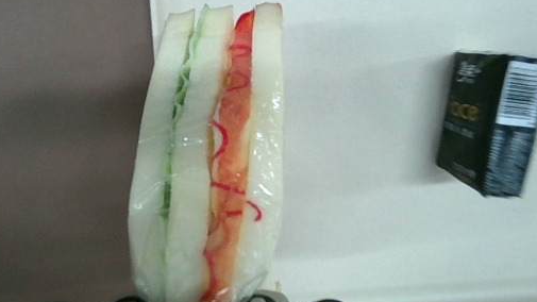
### Can the camera see the sandwich right now?
Yes.

### Find the small black box and give the pixel.
492,121

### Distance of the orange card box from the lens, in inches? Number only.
Orange card box not visible.

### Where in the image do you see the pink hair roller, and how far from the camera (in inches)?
Pink hair roller not found.

